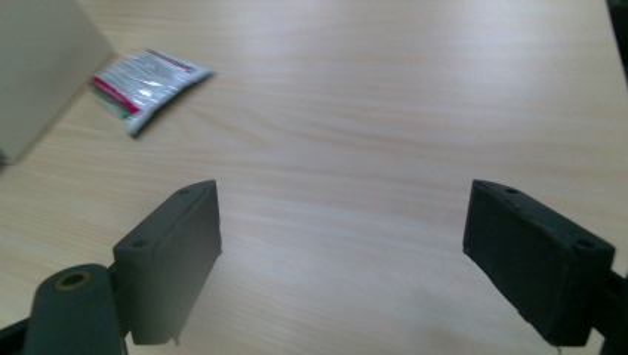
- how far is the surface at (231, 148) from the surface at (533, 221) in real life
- 169 mm.
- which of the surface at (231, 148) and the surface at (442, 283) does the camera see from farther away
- The surface at (231, 148).
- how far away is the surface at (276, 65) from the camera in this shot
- 239 mm.
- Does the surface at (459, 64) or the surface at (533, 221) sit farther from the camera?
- The surface at (459, 64).
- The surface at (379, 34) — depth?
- 239 mm.
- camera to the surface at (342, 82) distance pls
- 219 mm.
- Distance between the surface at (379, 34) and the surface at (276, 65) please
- 81 mm.
